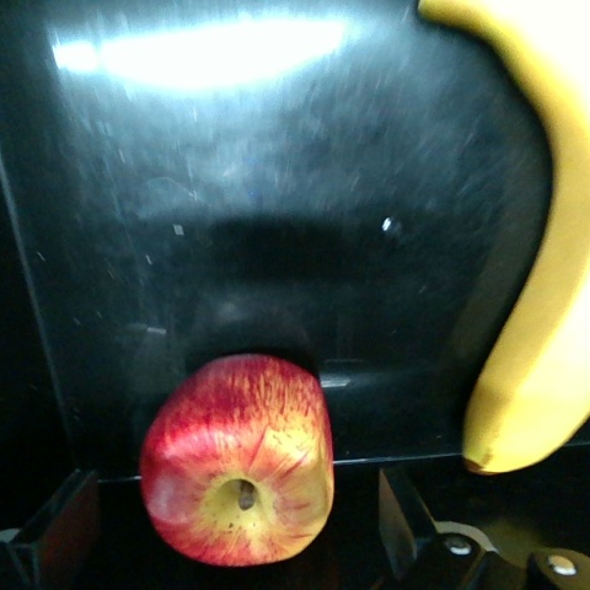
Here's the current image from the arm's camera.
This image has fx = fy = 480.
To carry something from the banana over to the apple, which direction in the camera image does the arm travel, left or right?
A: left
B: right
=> A
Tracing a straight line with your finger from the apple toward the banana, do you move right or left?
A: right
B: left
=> A
